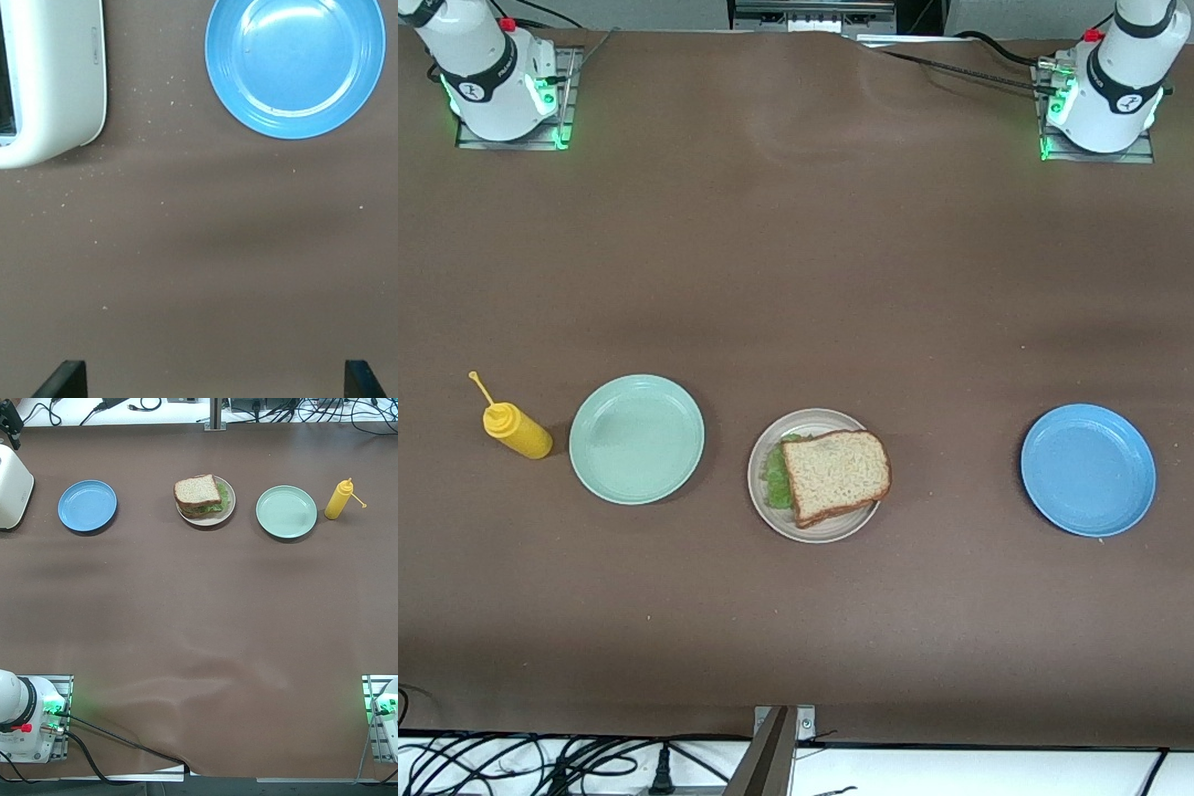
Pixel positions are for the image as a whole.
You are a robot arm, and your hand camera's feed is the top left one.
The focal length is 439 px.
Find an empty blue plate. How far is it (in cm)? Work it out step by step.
Position in the image: (295, 43)
Edges: (204, 44), (386, 44)
Span in the image = 386 - 204 = 182 px
Real span ≈ 19.9 cm
Depth = focal length * real span / span in the image = 439 * 19.9 / 182 = 48.0 cm
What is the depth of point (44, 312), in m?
0.624
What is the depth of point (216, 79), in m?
0.497
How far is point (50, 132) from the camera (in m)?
0.390
